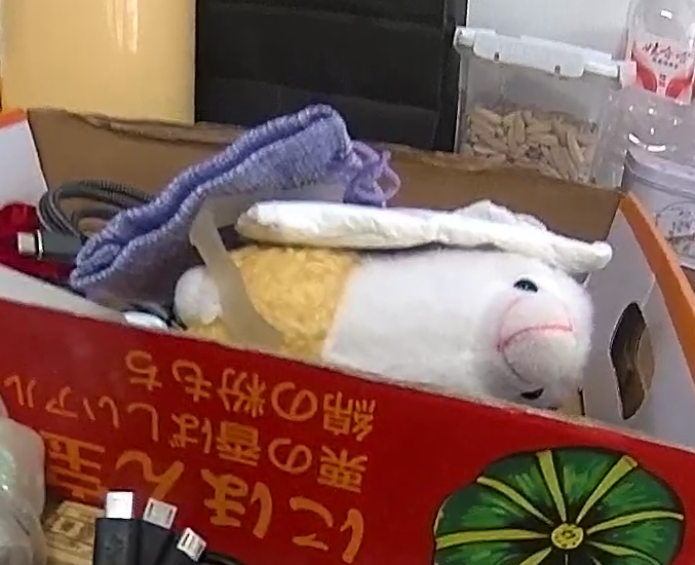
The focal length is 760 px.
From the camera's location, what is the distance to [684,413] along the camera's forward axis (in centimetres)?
19.6

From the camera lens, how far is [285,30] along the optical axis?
568 mm

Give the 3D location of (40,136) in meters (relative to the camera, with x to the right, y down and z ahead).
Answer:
(-0.170, -0.088, 0.406)

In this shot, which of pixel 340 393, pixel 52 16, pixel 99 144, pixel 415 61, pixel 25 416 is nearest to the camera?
pixel 340 393

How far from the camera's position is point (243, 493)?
18.1 centimetres

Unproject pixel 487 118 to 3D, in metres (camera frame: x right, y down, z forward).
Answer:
(0.102, -0.117, 0.532)

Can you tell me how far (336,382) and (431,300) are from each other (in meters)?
0.05

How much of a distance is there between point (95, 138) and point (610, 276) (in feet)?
0.90

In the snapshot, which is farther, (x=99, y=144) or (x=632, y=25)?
(x=632, y=25)

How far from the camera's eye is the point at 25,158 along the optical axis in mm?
398

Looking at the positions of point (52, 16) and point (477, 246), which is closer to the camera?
point (477, 246)

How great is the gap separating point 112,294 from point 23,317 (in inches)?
1.99

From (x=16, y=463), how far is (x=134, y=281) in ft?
0.24

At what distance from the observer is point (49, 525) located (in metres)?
0.18

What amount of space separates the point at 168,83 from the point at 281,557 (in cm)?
39.4

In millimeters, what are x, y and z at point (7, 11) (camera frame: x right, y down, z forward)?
(-219, -193, 462)

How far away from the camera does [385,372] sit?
0.20 metres

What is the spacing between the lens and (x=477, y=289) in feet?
0.66

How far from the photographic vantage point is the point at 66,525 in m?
0.18

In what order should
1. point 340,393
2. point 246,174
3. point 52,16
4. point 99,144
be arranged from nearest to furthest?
point 340,393
point 246,174
point 99,144
point 52,16

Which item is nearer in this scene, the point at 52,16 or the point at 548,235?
the point at 548,235

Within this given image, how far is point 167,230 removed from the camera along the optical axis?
212 mm

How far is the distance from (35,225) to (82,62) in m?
0.18
